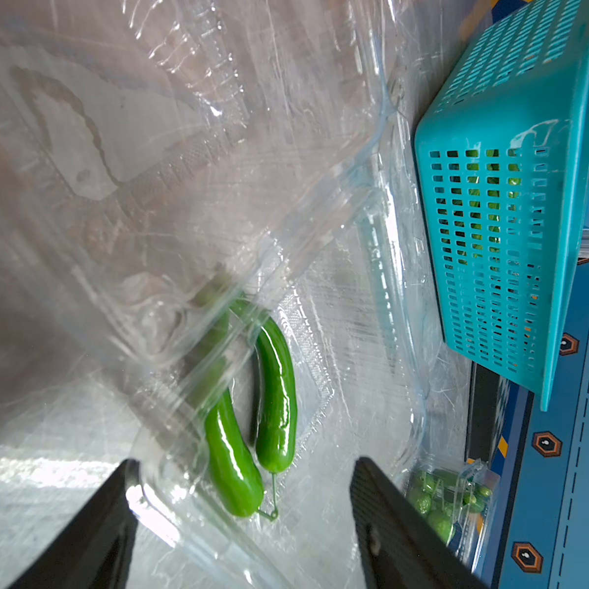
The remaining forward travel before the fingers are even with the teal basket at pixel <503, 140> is 18.4 cm.
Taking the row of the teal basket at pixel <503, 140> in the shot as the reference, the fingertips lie below it.
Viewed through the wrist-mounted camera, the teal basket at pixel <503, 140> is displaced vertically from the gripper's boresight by 7.2 cm up.
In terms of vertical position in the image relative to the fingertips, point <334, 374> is further up.
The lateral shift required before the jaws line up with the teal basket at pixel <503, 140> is 17.5 cm right.
